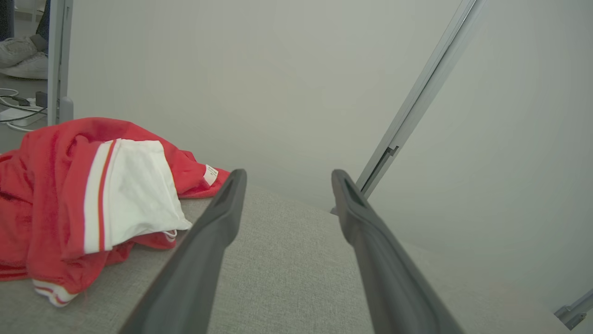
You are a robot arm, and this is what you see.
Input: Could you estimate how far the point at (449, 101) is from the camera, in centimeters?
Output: 63.3
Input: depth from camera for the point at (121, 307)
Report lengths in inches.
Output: 7.5
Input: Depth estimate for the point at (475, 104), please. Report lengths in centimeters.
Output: 63.0
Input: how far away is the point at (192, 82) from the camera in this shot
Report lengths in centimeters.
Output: 65.9
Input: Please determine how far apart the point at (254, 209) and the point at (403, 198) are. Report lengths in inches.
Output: 22.4
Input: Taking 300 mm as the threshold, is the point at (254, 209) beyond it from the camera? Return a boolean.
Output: true
